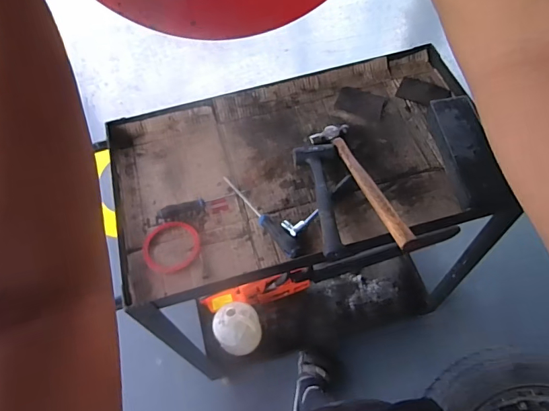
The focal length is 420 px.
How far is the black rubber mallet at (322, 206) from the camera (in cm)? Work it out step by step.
Edge pixels: (318, 144), (327, 258)
True size across the view ≈ 23.0 cm
Size in the image = √((327 - 318)² + (258 - 144)²) = 114 px
Distance from the camera = focal length · true size / size in the image = 420 · 23.0 / 114 = 84.7 cm
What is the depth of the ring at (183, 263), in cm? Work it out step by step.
Edge pixels: (142, 247), (200, 247)
True size across the view ≈ 11.6 cm
Size in the image = 200 - 142 = 58 px
Distance from the camera = focal length · true size / size in the image = 420 · 11.6 / 58 = 84.0 cm
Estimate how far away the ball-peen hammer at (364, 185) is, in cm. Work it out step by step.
Edge pixels: (323, 129), (416, 238)
True size across the view ≈ 28.8 cm
Size in the image = √((416 - 323)² + (238 - 129)²) = 143 px
Distance from the camera = focal length · true size / size in the image = 420 · 28.8 / 143 = 84.6 cm
